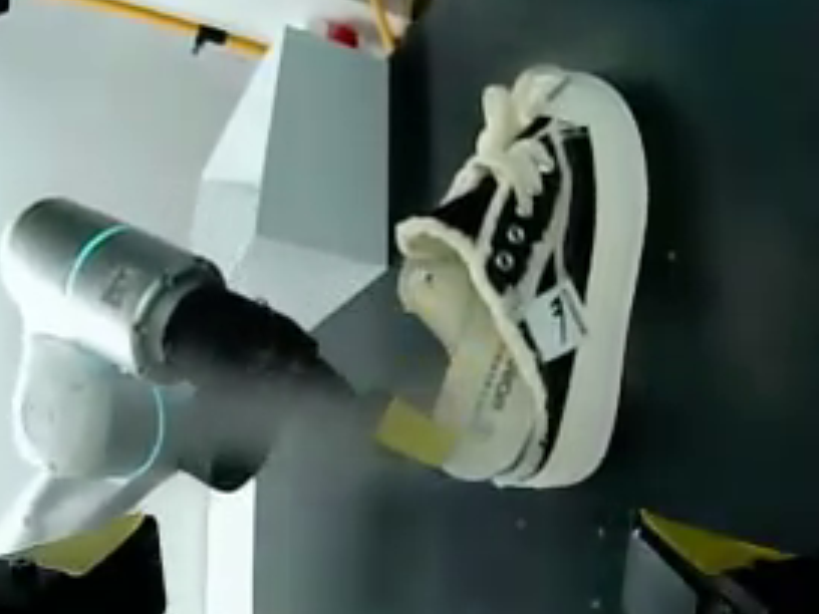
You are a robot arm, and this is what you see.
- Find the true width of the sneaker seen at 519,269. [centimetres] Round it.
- 13 cm
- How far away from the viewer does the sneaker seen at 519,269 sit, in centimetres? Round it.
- 33 cm
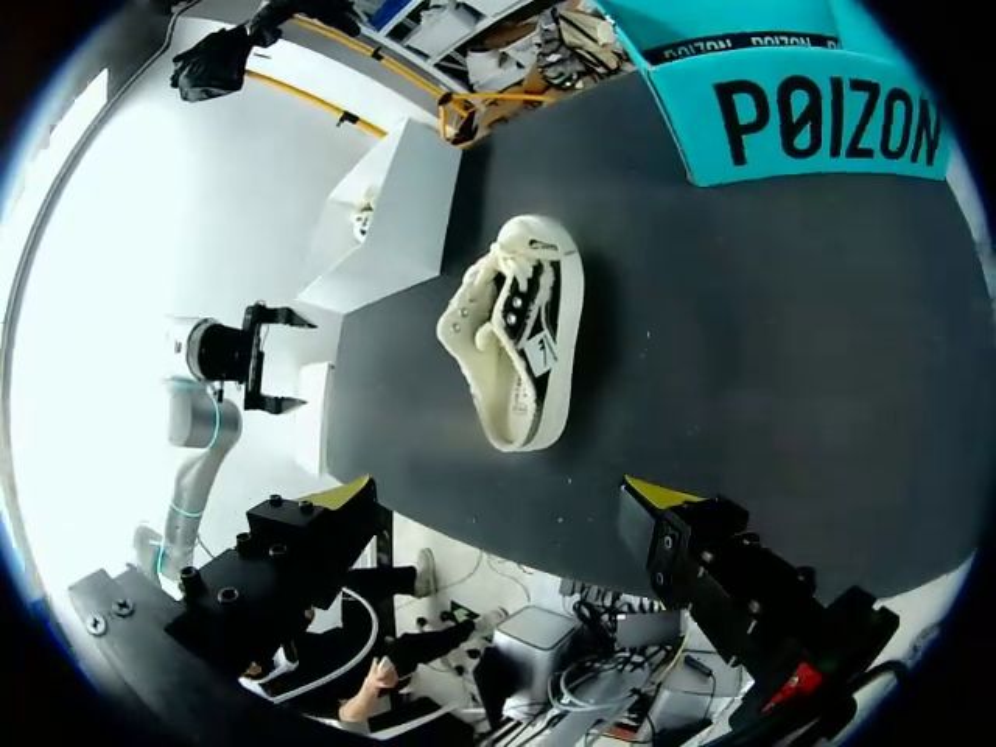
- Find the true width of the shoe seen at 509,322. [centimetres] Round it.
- 14 cm
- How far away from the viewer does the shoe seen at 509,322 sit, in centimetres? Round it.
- 27 cm
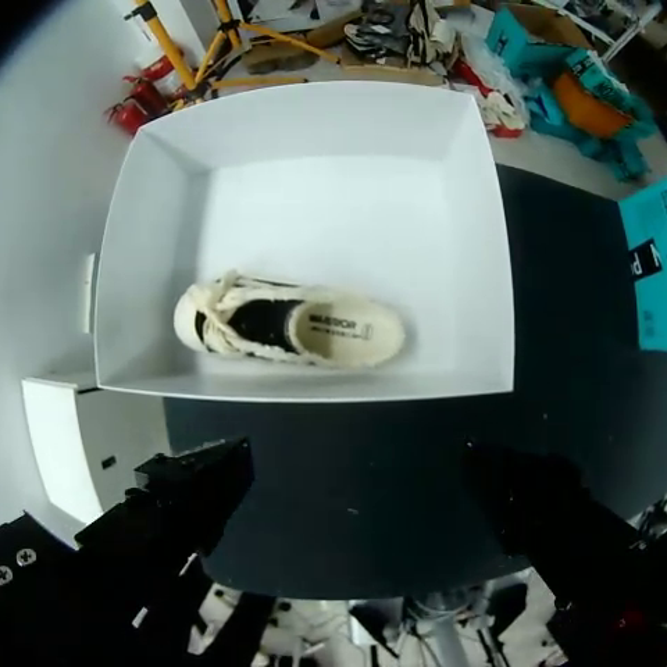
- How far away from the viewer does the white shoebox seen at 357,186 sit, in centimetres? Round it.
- 34 cm
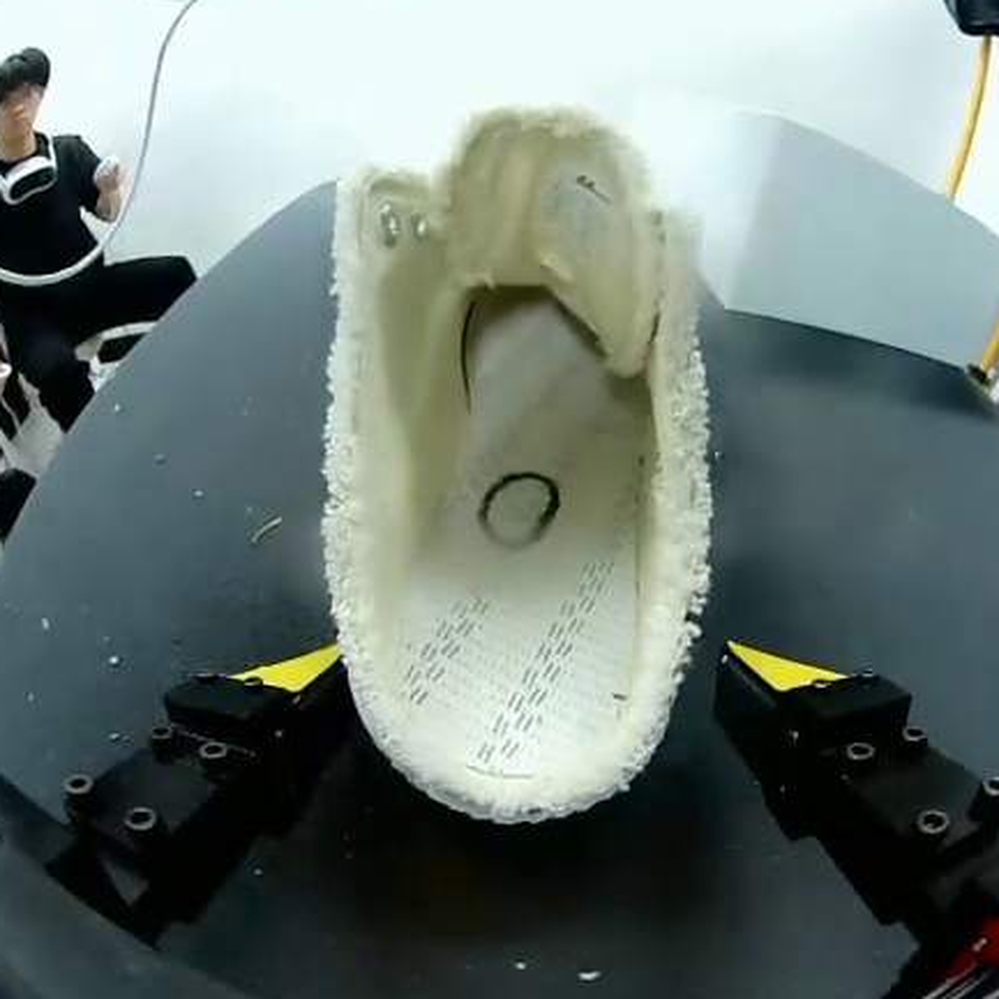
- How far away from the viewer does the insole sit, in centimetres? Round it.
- 13 cm
